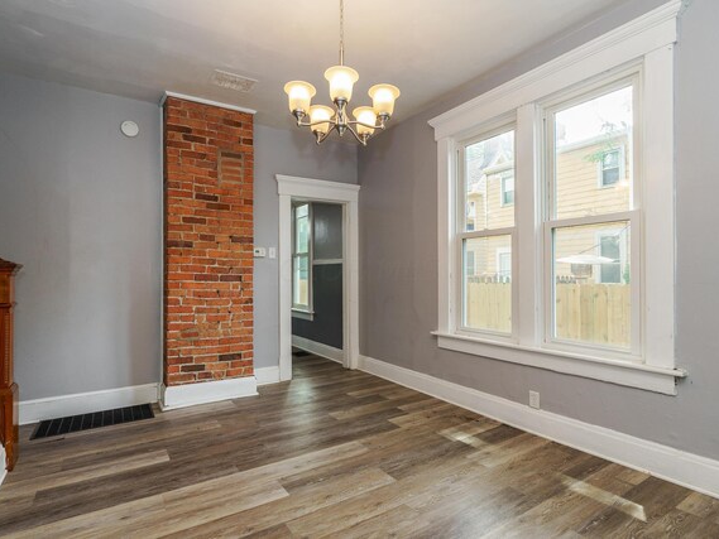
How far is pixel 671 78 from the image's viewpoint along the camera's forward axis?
7.53 ft

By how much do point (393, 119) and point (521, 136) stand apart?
1.58 m

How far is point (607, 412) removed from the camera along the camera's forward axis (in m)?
2.61

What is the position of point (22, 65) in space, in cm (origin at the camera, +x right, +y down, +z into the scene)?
(-261, -158, 312)

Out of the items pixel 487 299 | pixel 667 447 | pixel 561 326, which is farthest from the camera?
pixel 487 299

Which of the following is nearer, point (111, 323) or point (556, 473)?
point (556, 473)

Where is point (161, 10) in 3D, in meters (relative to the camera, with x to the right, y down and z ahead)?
(-1.22, -1.60, 2.49)

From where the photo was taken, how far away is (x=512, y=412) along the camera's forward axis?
10.4 feet

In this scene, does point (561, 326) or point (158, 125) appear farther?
point (158, 125)

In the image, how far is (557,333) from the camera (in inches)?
117

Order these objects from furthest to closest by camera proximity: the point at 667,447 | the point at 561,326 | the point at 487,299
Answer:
the point at 487,299 → the point at 561,326 → the point at 667,447

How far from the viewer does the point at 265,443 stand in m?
2.86

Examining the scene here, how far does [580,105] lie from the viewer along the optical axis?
2.86 m

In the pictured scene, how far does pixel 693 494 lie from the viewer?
2.17 meters

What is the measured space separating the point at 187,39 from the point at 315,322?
162 inches

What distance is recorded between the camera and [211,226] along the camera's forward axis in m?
3.81

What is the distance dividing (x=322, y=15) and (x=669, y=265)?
100 inches

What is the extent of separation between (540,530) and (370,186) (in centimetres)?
375

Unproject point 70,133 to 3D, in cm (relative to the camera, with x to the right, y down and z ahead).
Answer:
(-249, -117, 348)

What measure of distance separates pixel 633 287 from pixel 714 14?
1.52m

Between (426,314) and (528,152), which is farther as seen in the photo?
(426,314)

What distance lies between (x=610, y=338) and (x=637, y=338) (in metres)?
0.17

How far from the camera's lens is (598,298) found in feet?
8.94
